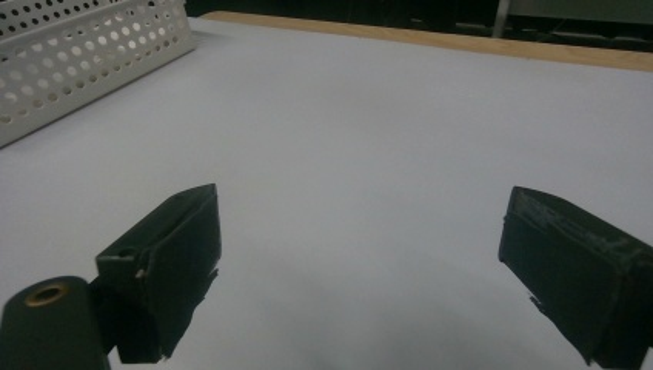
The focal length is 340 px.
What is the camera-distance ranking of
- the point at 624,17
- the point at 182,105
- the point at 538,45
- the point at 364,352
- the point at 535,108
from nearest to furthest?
1. the point at 364,352
2. the point at 535,108
3. the point at 182,105
4. the point at 538,45
5. the point at 624,17

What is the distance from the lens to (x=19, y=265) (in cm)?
21.8

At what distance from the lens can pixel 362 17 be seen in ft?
5.288

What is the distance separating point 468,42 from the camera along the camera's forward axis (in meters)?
0.441

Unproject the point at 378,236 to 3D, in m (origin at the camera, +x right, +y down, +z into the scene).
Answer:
(0.032, 0.031, 0.202)

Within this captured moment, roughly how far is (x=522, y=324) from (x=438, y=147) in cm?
13.9

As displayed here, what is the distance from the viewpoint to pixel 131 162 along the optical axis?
287 mm

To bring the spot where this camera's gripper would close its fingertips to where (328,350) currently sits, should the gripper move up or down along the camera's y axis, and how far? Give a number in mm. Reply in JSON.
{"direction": "down", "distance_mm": 70}

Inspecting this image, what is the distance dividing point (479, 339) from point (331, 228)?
0.099m

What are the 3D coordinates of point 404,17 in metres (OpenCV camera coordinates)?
(0.458, -0.971, 1.926)

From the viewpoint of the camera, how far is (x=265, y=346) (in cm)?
16.3

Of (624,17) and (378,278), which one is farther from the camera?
(624,17)

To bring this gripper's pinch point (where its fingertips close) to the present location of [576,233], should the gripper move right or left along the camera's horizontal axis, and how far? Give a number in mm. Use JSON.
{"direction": "right", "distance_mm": 42}

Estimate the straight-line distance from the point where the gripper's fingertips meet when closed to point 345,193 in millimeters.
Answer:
120

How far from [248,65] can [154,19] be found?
12.7 centimetres

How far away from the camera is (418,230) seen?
0.202m

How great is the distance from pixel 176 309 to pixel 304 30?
51.2 centimetres

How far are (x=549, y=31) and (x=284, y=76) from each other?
186.5 centimetres

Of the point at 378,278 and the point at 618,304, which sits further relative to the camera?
the point at 378,278

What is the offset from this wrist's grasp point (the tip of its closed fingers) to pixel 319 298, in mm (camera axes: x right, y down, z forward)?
(-12, 52, 66)

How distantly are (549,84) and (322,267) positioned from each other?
278 mm

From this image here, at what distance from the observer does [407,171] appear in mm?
241

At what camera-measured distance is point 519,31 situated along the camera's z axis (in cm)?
165.8

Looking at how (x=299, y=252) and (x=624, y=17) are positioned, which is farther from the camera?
(x=624, y=17)

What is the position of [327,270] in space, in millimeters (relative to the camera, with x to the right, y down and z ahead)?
(1, 48, 189)

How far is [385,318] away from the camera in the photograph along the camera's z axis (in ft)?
0.545

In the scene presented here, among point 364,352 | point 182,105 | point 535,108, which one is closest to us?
point 364,352
